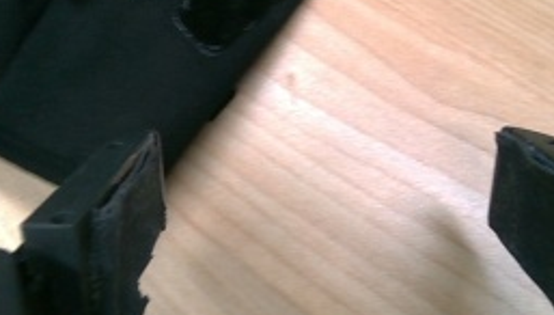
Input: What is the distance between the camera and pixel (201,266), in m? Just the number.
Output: 0.115
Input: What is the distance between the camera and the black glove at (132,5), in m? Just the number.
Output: 0.126
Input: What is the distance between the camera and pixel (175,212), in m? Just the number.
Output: 0.121
